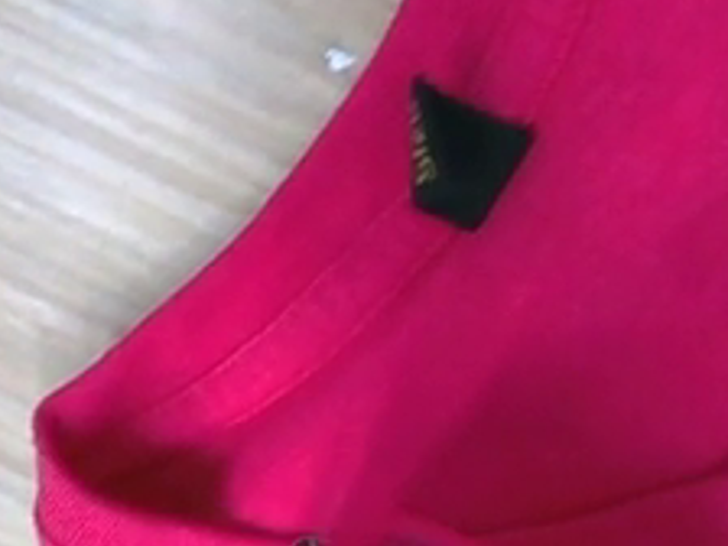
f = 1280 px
width of the small black label in scene (millimeters) = 15
